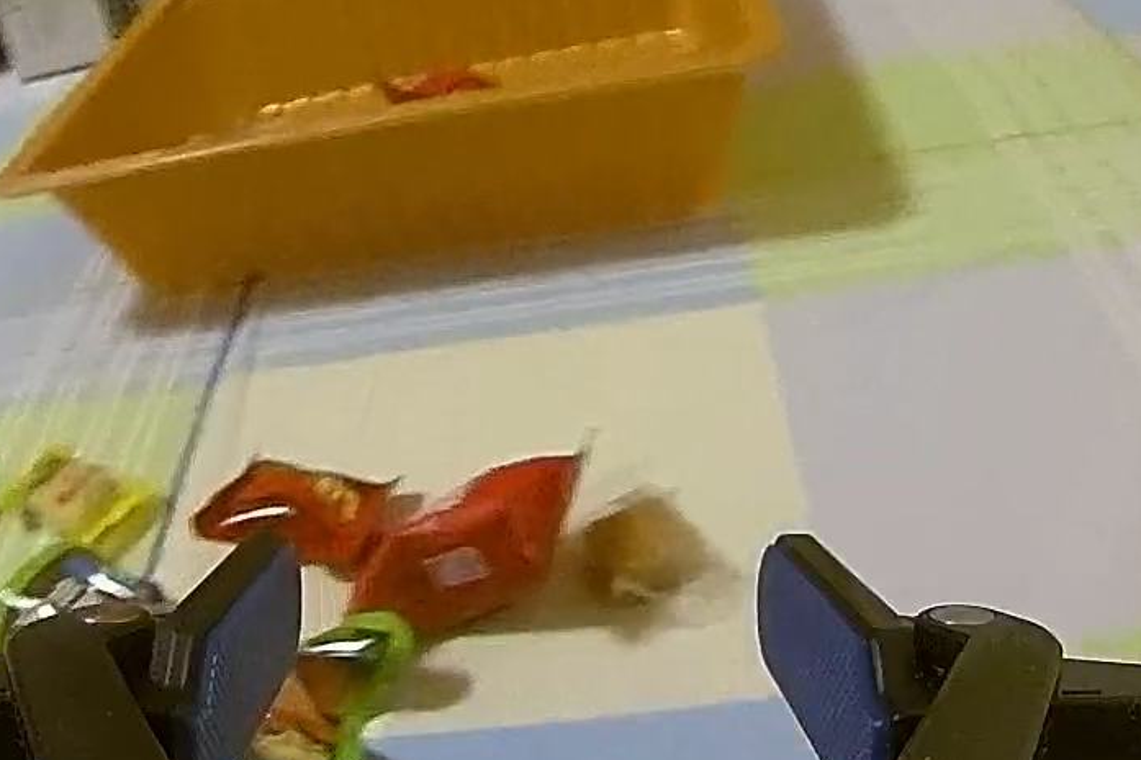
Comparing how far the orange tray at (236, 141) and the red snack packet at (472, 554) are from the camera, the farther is the orange tray.
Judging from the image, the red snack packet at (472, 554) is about 52mm long.
